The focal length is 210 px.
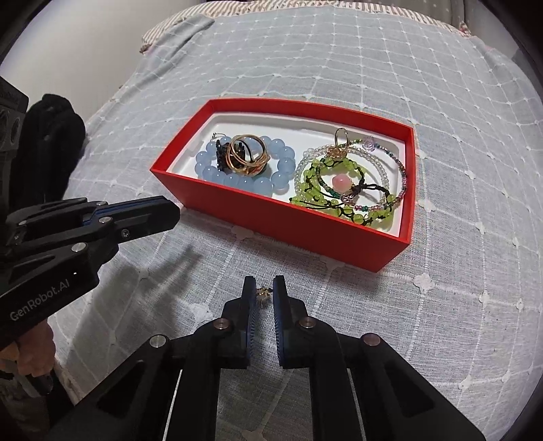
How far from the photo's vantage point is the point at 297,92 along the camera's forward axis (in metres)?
0.251

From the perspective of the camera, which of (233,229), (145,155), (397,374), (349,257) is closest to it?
(397,374)

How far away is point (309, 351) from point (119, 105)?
73.4 centimetres

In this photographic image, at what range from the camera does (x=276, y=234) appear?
147 mm

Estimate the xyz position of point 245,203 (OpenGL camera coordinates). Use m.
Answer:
(-0.011, 0.015, -0.121)

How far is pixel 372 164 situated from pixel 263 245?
3.85 inches

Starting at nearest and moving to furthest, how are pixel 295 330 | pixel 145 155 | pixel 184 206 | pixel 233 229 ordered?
pixel 295 330, pixel 233 229, pixel 184 206, pixel 145 155

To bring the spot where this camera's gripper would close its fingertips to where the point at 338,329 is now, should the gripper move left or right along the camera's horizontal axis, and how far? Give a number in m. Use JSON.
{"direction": "right", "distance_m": 0.045}

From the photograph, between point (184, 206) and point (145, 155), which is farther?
point (145, 155)

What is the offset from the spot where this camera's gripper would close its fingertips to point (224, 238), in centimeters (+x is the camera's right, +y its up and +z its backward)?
(-3.4, 2.9, -3.4)

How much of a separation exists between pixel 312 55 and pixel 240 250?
18.67 inches

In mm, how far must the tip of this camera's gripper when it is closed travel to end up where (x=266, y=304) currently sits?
15

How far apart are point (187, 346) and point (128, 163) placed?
29.1 cm

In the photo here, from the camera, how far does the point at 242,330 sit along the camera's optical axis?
2.99 inches

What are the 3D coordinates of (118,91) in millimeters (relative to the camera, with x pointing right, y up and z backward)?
(-596, 558, -545)

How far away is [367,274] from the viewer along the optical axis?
0.129 metres

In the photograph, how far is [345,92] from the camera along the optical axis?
0.239m

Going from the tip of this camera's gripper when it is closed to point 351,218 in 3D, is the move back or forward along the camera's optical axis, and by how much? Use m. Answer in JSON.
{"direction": "back", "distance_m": 0.022}

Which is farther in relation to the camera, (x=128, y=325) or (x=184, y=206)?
(x=184, y=206)

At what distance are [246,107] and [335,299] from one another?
0.172 metres

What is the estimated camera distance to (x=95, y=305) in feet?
0.494

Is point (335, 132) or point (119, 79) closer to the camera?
point (335, 132)

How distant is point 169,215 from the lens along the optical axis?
119mm

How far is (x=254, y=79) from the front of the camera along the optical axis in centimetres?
30.2

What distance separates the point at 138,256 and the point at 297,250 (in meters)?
0.145

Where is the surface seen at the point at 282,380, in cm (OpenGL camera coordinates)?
(1.1, -9.6, -10.6)

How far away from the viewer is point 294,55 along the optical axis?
357 millimetres
